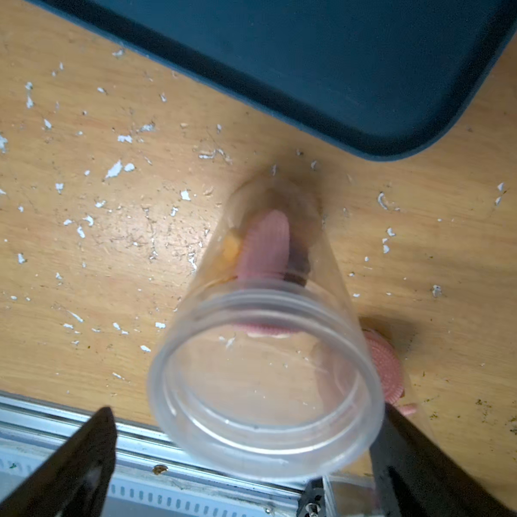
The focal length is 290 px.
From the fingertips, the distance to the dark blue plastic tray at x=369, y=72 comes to 6.2 inches.
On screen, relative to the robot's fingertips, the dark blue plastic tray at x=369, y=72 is higher.
